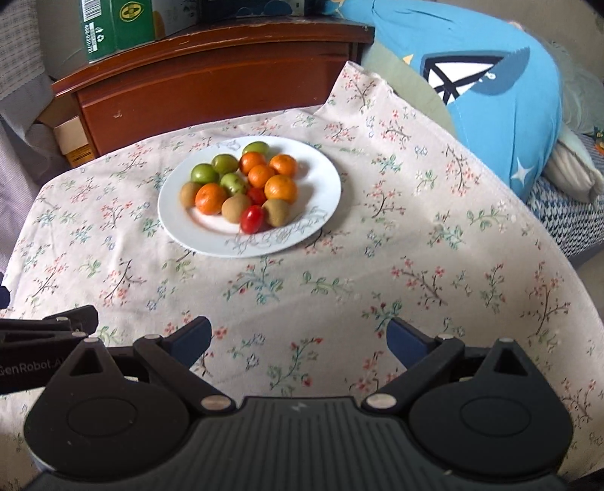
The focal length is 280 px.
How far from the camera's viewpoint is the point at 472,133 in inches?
8.36

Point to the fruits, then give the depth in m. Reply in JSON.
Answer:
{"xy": [242, 187], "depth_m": 0.280}

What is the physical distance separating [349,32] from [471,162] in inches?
10.53

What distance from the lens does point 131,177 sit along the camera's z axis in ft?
1.098

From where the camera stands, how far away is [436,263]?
0.252 meters

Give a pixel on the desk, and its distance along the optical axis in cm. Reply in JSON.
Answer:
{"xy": [415, 283], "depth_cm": 23.8}

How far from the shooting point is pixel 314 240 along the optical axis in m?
0.267

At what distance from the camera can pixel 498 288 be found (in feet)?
0.747

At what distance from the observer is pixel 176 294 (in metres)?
0.230

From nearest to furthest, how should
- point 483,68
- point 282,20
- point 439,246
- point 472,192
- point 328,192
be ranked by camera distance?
point 483,68
point 472,192
point 439,246
point 328,192
point 282,20

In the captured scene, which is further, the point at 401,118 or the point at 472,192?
the point at 401,118

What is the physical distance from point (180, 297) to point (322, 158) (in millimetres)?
228

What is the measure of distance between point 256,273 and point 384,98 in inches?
11.18

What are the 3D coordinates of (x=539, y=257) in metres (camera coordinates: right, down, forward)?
(0.220, 0.003, 0.186)

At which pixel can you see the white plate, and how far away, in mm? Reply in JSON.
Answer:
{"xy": [325, 189], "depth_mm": 299}

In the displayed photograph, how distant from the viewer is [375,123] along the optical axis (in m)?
0.356

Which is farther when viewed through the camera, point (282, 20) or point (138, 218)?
point (282, 20)

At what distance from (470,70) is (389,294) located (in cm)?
22.9

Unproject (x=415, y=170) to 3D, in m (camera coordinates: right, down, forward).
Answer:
(0.143, -0.101, 0.310)

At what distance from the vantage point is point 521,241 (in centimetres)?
20.0
